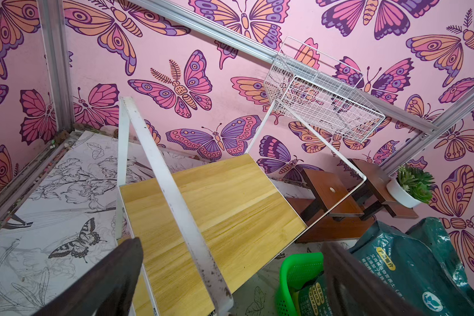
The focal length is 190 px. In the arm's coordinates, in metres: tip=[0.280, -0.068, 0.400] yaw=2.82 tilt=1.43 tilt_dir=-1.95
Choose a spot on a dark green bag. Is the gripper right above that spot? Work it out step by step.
Dark green bag: at (414, 262)
Where the gripper would land: (213, 276)
Offset right in the picture ≈ 0.305 m
Offset up in the picture ≈ 0.077 m
Picture right, in the arm's axes = (cos(yaw), sin(yaw)) = (cos(2.82), sin(2.82)) = (-0.949, 0.316)
Picture up, in the arm's axes = (-sin(yaw), cos(yaw)) = (-0.316, -0.949)
Move = offset right · picture right + offset up · picture up = 0.305 · (-0.949, 0.316) + 0.077 · (-0.316, -0.949) = (-0.314, 0.023) m
New position = tip + move = (0.280, -0.068) + (-0.314, 0.023) = (-0.034, -0.045) m
Distance to move = √((-0.314)² + 0.023²) = 0.315 m
Lined up (within 0.02 m)? 0.315 ≥ 0.02, so no
